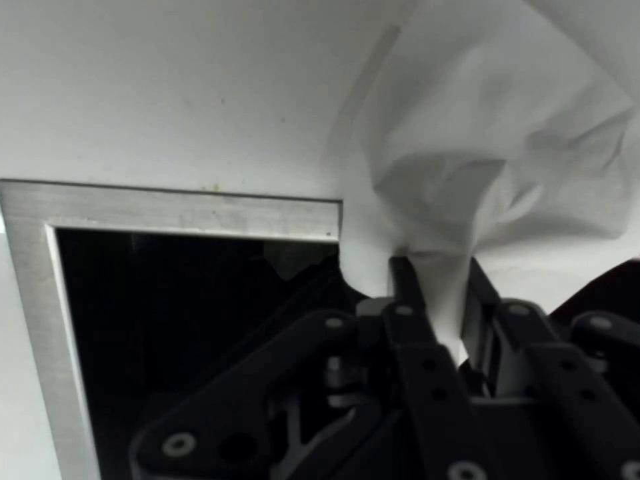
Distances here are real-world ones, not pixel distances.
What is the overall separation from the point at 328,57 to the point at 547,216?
0.092 m

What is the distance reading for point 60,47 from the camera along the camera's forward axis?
16.9 cm

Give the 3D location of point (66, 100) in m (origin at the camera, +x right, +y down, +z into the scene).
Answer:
(-0.089, -0.049, 0.176)

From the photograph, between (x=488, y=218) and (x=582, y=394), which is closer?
(x=582, y=394)

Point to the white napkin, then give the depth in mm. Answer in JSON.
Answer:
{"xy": [499, 146], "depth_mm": 154}

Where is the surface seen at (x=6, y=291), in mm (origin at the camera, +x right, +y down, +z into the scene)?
(-130, 21, 209)

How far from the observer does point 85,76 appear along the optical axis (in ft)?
0.566

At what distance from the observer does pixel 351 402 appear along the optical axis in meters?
0.122

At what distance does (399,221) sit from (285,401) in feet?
0.248

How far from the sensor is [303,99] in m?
0.176

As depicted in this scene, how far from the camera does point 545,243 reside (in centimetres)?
16.2

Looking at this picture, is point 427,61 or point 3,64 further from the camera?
point 3,64

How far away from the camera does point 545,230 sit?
16.1cm

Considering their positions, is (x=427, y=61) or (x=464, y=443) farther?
(x=427, y=61)

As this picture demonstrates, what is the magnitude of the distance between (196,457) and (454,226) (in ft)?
0.344

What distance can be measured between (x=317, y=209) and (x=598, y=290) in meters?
0.129

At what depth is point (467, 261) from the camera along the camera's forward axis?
15.6cm

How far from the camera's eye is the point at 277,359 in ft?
0.347
